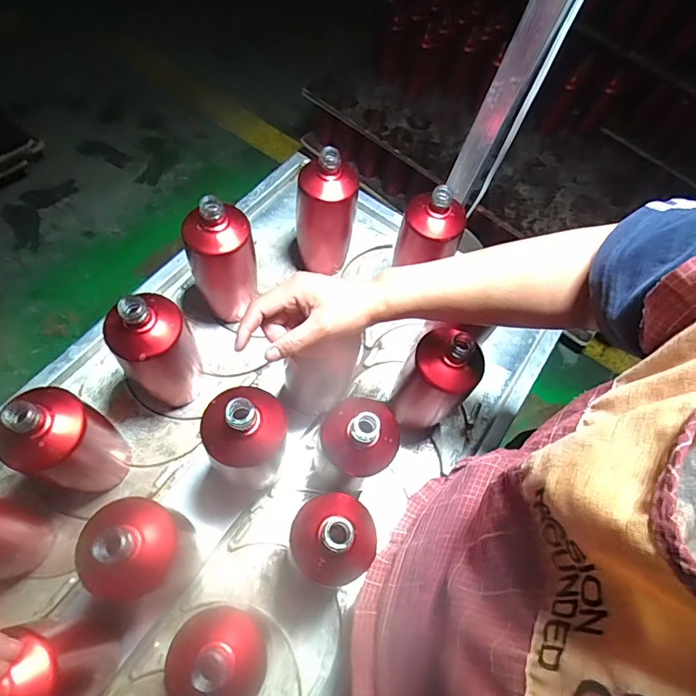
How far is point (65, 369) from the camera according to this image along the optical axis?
621 millimetres

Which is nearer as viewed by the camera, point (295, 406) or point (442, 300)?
point (442, 300)

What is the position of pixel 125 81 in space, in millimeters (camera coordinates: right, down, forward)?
(-783, -937, 1669)

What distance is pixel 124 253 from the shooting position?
1.472m

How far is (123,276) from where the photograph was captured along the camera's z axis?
1452mm

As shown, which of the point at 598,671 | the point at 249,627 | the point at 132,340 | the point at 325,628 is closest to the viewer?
the point at 598,671

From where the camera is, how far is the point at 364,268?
0.772 metres

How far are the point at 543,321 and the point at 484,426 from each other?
11.61 inches

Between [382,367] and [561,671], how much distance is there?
49.6 cm

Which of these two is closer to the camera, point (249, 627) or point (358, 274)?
point (249, 627)

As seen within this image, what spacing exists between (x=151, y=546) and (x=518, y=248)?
1.351 ft

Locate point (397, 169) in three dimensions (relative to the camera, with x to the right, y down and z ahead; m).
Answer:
(0.162, -0.582, 1.550)

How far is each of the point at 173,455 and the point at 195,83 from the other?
5.060 ft

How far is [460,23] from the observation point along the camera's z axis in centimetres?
143.4

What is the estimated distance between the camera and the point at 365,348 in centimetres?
70.3

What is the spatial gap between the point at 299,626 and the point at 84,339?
1.491 feet

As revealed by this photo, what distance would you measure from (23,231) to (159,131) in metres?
0.628

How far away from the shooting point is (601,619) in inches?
7.96

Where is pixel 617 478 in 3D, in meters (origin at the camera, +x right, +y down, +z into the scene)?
(0.109, 0.053, 0.192)

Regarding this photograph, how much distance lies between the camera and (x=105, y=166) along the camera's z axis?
1.650 meters

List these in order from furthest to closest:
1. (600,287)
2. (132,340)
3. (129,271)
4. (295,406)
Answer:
1. (129,271)
2. (295,406)
3. (132,340)
4. (600,287)

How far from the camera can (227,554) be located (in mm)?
562

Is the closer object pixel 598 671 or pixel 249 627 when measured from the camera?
pixel 598 671
